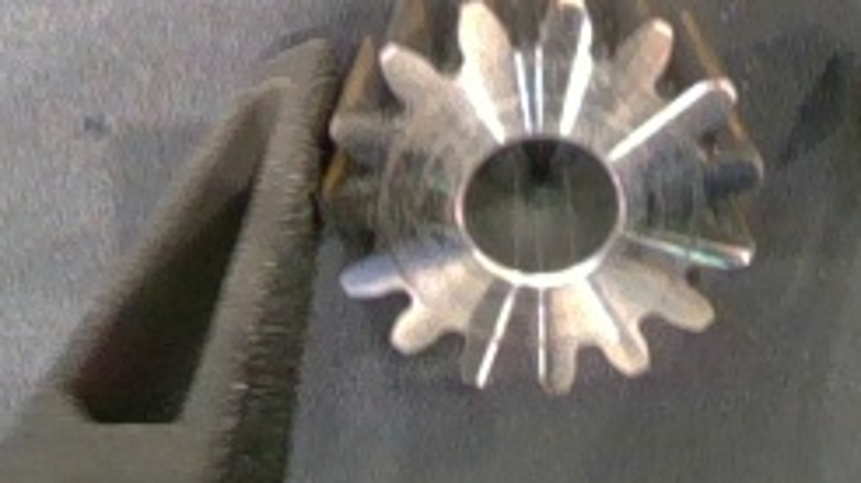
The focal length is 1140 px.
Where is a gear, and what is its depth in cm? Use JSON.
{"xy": [547, 162], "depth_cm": 10.8}
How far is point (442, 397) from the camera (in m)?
0.15
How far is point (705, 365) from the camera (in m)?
0.14
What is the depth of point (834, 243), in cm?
13.7
